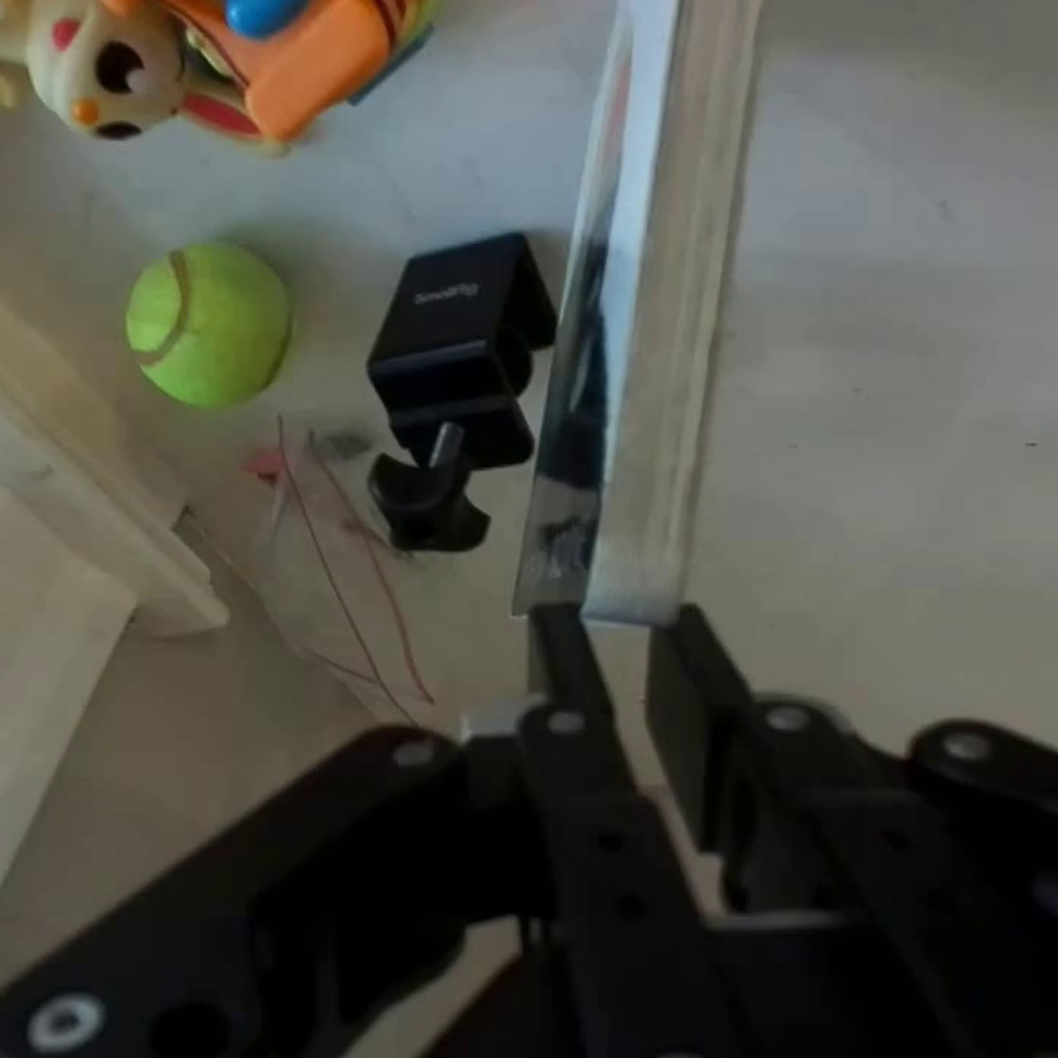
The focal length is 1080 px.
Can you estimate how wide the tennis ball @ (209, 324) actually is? I'd put it at 6cm.
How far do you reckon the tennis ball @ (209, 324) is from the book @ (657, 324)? Around 28cm, point to point.
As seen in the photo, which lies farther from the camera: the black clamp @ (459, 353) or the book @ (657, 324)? The black clamp.
